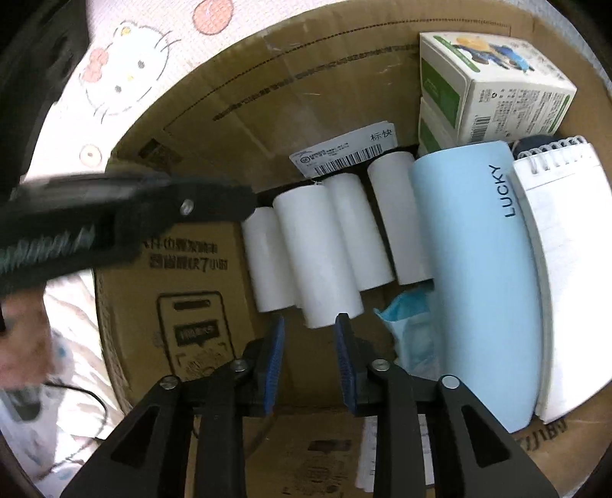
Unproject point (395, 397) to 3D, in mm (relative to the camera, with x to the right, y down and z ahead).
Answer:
(27, 42, 58)

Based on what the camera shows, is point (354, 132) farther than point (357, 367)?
Yes

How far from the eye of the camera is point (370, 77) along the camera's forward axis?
0.11 m

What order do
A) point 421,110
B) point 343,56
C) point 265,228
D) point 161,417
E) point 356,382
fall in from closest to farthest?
point 161,417, point 356,382, point 343,56, point 421,110, point 265,228

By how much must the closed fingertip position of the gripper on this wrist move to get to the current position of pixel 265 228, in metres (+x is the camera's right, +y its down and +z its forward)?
(-0.035, -0.061, 0.071)

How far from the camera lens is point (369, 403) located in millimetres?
64

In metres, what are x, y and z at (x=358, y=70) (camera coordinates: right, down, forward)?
(0.033, -0.115, 0.108)

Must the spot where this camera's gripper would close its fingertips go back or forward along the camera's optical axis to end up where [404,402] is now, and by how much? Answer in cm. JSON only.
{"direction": "back", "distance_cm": 7.4}

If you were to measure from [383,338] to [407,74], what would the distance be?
0.744 feet

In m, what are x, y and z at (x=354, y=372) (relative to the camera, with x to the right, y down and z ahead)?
(0.017, 0.039, 0.073)

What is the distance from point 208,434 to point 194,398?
0.072ft

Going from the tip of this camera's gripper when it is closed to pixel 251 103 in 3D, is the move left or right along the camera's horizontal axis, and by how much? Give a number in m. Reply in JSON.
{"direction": "left", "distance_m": 0.033}

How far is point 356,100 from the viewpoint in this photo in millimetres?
133

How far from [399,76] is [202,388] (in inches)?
7.82

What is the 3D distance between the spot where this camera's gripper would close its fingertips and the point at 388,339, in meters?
0.12

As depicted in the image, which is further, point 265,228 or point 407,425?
point 265,228

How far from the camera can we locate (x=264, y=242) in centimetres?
19.8

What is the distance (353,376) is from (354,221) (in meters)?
0.14

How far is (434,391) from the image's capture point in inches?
2.44

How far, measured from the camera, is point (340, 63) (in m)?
0.10

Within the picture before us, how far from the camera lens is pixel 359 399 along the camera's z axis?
65mm

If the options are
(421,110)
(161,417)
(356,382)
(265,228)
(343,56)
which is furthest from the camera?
(265,228)

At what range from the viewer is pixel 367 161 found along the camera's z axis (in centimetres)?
19.7

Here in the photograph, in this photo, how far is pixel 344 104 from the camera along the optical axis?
5.32 inches

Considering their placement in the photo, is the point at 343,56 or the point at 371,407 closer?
the point at 371,407

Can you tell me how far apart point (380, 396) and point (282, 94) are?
6.22 inches

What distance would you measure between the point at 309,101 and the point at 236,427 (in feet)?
0.55
